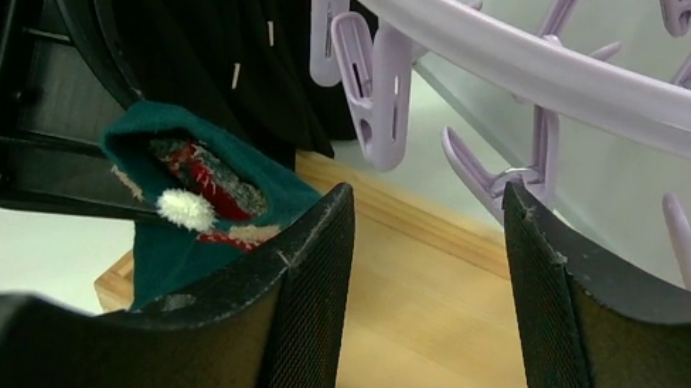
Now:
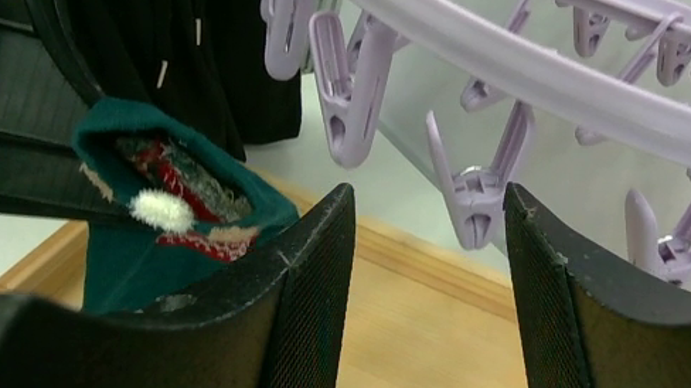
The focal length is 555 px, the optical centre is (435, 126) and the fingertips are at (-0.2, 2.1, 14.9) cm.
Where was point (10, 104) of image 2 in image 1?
[58, 110]
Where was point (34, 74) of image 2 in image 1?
[78, 82]
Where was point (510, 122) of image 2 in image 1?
[535, 124]
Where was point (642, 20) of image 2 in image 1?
out of view
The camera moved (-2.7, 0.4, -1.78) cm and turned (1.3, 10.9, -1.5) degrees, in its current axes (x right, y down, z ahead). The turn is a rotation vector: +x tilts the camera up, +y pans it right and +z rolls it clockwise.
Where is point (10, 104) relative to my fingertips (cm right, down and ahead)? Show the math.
In image 1: (58, 110)
Lens distortion: small
With the camera's turn undone = (58, 110) rotated by (-1.3, -10.9, 1.5) degrees = (-121, 108)
Disparity in x = -121 - 10 = -131 px
Pixels from centre = -121 - 435 = -556 px
Depth = (focal length * move right - pixels from centre * move ahead) / disparity = (555 * (-2.7) - (-556) * (-1.78)) / (-131) = (-1498.5 - 989.68) / (-131) = -2488.18 / (-131) = 19.0 cm
Right of the camera ~ -14.8 cm
Down from the camera ~ -0.8 cm
From the fingertips = (right, down, depth) - fingertips = (-14.8, -0.8, 19.0) - (-0.2, 2.1, 14.9) = (-14.6, -2.9, 4.1) cm
Would closing now pinch that exact spot? no
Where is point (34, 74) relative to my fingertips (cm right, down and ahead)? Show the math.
In image 1: (78, 82)
Lens distortion: small
With the camera's turn undone = (78, 82) rotated by (-1.3, -10.9, 1.5) degrees = (-92, 76)
Disparity in x = -92 - 34 = -126 px
Pixels from centre = -92 - 435 = -527 px
Depth = (focal length * move right - pixels from centre * move ahead) / disparity = (555 * (-2.7) - (-527) * (-1.78)) / (-126) = (-1498.5 - 938.06) / (-126) = -2436.56 / (-126) = 19.3 cm
Right of the camera ~ -14.1 cm
Down from the camera ~ -1.8 cm
From the fingertips = (right, down, depth) - fingertips = (-14.1, -1.8, 19.3) - (-0.2, 2.1, 14.9) = (-13.9, -3.9, 4.4) cm
Would closing now pinch that exact spot? no
